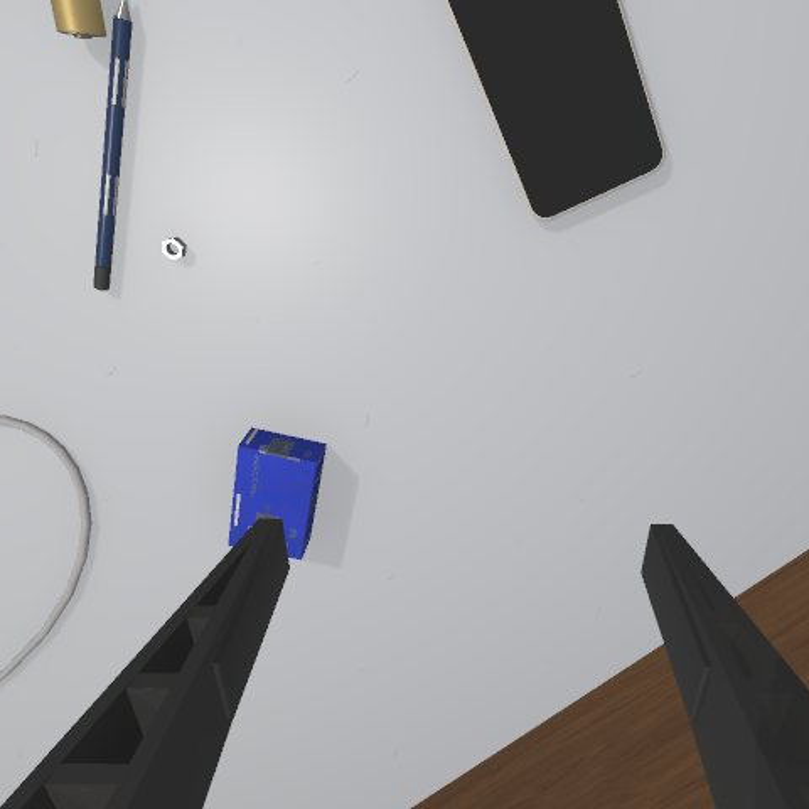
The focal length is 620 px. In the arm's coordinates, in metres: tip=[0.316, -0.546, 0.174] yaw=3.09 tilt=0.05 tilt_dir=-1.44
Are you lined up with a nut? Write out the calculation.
Nut: pixel (177, 243)
Where the gripper would land: (475, 282)
Gap right in the picture ≈ -0.149 m
Gap up in the picture ≈ 0.016 m
Picture right, in the arm's axes = (cos(yaw), sin(yaw)) = (cos(3.09), sin(3.09)) = (-0.999, 0.052)
Picture up, in the arm's axes = (-sin(yaw), cos(yaw)) = (-0.052, -0.999)
Move = gap right × picture right + gap up × picture up = -0.149 × (-0.999, 0.052) + 0.016 × (-0.052, -0.999) = (0.148, -0.024) m
Target = tip + move = (0.316, -0.546) + (0.148, -0.024) = (0.464, -0.570) m
Distance to move = √(0.148² + (-0.024)²) = 0.150 m
Lined up (within 0.02 m)? 0.150 ≥ 0.02, so no
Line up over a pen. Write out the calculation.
Pen: pixel (113, 144)
Where the gripper would land: (475, 282)
Gap right in the picture ≈ -0.169 m
Gap up in the picture ≈ 0.061 m
Picture right, in the arm's axes = (cos(yaw), sin(yaw)) = (cos(3.09), sin(3.09)) = (-0.999, 0.052)
Picture up, in the arm's axes = (-sin(yaw), cos(yaw)) = (-0.052, -0.999)
Move = gap right × picture right + gap up × picture up = -0.169 × (-0.999, 0.052) + 0.061 × (-0.052, -0.999) = (0.166, -0.070) m
Target = tip + move = (0.316, -0.546) + (0.166, -0.070) = (0.482, -0.616) m
Distance to move = √(0.166² + (-0.070)²) = 0.180 m
Lined up already (within 0.02 m)? 0.180 ≥ 0.02, so no
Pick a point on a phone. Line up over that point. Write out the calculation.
Phone: pixel (562, 96)
Where the gripper would land: (475, 282)
Gap right in the picture ≈ 0.037 m
Gap up in the picture ≈ 0.087 m
Picture right, in the arm's axes = (cos(yaw), sin(yaw)) = (cos(3.09), sin(3.09)) = (-0.999, 0.052)
Picture up, in the arm's axes = (-sin(yaw), cos(yaw)) = (-0.052, -0.999)
Move = gap right × picture right + gap up × picture up = 0.037 × (-0.999, 0.052) + 0.087 × (-0.052, -0.999) = (-0.041, -0.085) m
Target = tip + move = (0.316, -0.546) + (-0.041, -0.085) = (0.275, -0.631) m
Distance to move = √((-0.041)² + (-0.085)²) = 0.094 m
Lined up already (within 0.02 m)? 0.094 ≥ 0.02, so no
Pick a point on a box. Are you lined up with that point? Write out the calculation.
Box: pixel (277, 486)
Where the gripper would land: (475, 282)
Gap right in the picture ≈ -0.109 m
Gap up in the picture ≈ -0.114 m
Picture right, in the arm's axes = (cos(yaw), sin(yaw)) = (cos(3.09), sin(3.09)) = (-0.999, 0.052)
Picture up, in the arm's axes = (-sin(yaw), cos(yaw)) = (-0.052, -0.999)
Move = gap right × picture right + gap up × picture up = -0.109 × (-0.999, 0.052) + (-0.114) × (-0.052, -0.999) = (0.115, 0.108) m
Target = tip + move = (0.316, -0.546) + (0.115, 0.108) = (0.431, -0.438) m
Distance to move = √(0.115² + 0.108²) = 0.158 m
Lined up (within 0.02 m)? 0.158 ≥ 0.02, so no
